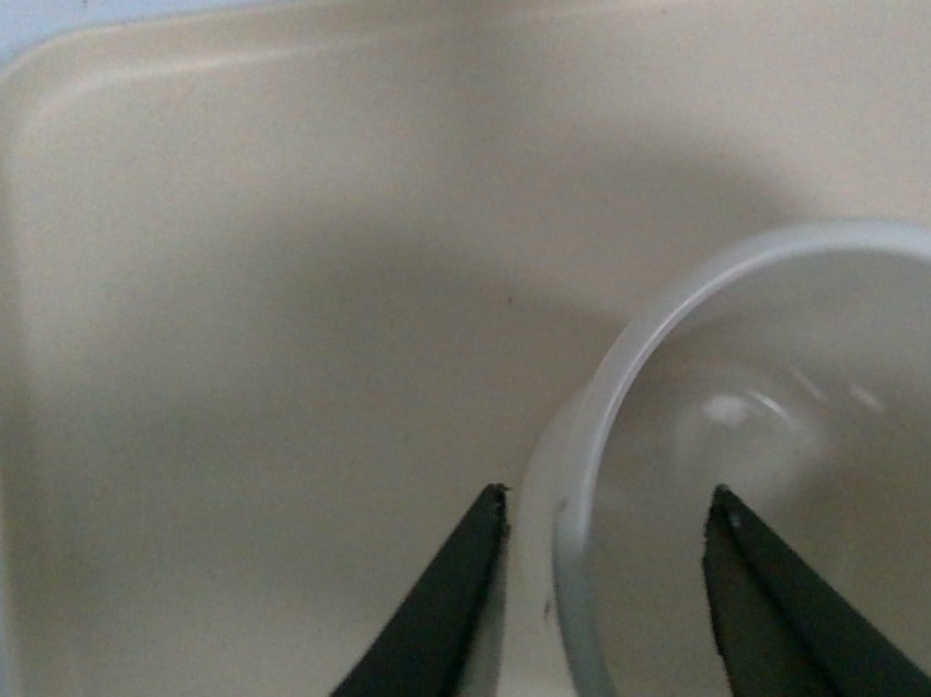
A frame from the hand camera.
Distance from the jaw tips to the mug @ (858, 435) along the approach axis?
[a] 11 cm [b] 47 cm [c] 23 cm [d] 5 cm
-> d
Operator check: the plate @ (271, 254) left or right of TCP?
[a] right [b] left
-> b
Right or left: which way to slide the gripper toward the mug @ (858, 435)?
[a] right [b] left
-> a
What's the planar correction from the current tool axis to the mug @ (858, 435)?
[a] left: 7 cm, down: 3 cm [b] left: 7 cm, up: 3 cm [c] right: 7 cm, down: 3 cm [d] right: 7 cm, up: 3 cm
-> c
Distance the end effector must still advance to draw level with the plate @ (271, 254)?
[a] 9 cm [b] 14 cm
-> a
